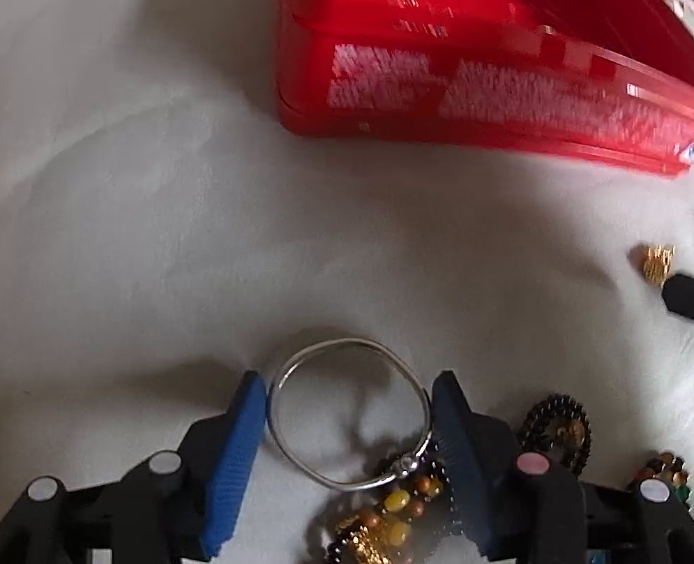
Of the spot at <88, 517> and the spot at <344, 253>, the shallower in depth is the spot at <88, 517>.
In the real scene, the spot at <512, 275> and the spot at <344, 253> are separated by 6.6 cm, point to point.
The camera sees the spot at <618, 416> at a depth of 14.4 cm.
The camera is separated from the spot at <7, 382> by 11.3 cm.
